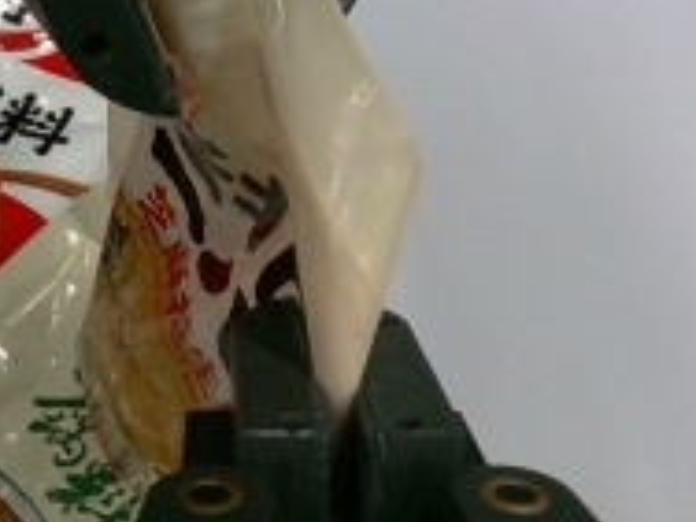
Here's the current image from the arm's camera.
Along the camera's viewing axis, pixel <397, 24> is 345 millimeters out.
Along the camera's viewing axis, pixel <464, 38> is 351 millimeters out.
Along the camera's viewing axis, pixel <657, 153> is 356 millimeters out.
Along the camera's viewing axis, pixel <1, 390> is 224 millimeters out.
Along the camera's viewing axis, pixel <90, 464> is 232 millimeters out.
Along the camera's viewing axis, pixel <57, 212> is 262 millimeters out.
